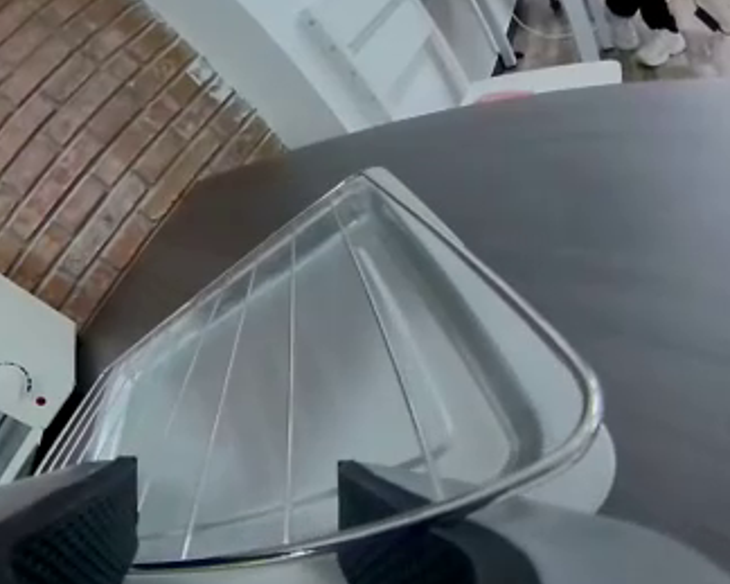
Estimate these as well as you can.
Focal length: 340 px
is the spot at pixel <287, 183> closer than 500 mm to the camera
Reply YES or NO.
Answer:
YES.
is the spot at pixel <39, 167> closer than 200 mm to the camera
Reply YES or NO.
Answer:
NO.
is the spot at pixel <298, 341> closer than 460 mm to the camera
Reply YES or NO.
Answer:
YES.
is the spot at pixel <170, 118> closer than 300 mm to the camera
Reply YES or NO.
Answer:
NO.
